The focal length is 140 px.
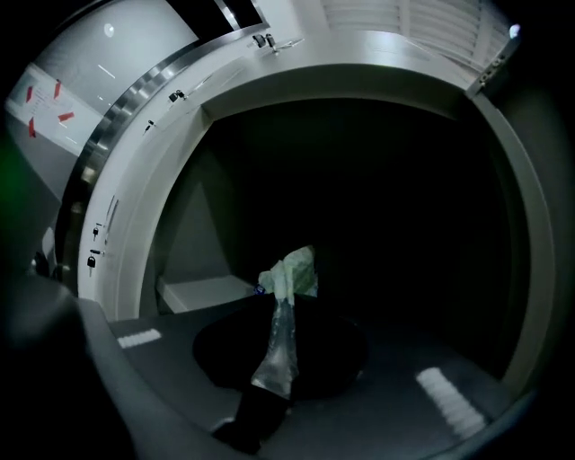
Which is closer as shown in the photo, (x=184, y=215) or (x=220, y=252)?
(x=184, y=215)

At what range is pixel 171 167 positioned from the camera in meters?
0.105

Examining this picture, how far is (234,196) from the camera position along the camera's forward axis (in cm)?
20.7

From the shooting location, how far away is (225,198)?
191mm

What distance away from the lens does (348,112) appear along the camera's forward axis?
0.088 metres

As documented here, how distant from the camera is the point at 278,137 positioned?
0.142 m

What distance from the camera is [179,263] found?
14.1cm

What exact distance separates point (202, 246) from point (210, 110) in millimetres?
177

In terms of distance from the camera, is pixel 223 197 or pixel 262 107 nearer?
pixel 262 107

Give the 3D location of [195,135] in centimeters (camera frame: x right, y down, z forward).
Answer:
(-10.2, -10.3, 11.6)

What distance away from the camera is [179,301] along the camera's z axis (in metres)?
0.104

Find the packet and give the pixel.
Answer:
(288, 272)

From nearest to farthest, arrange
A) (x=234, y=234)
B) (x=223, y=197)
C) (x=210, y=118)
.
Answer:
(x=210, y=118) → (x=223, y=197) → (x=234, y=234)

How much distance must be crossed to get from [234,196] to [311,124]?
5.96 inches

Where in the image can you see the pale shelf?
[205, 291]

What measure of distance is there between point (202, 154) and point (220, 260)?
6.42 inches

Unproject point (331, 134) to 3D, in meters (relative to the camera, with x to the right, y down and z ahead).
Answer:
(0.045, -0.095, 0.117)

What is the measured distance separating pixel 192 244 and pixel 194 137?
0.132 metres

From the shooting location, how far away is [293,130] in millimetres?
127
